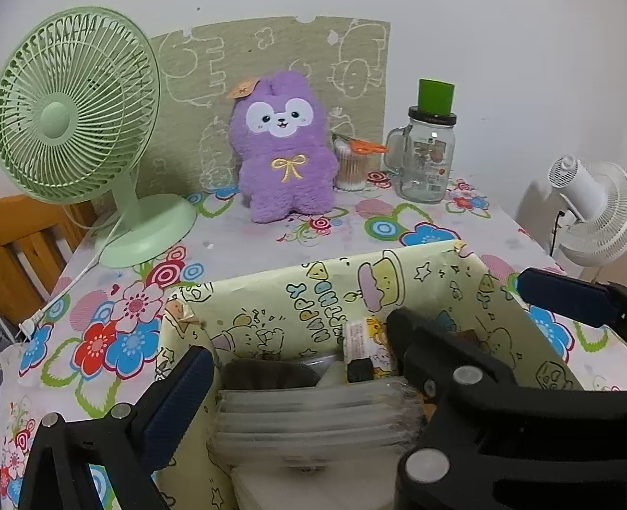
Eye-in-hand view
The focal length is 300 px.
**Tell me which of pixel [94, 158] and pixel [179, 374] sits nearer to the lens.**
Pixel [179, 374]

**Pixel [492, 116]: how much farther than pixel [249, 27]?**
151 mm

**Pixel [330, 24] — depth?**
356 mm

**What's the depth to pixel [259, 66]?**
383 mm

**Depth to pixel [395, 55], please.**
399 mm

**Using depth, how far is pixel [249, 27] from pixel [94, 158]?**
295 mm

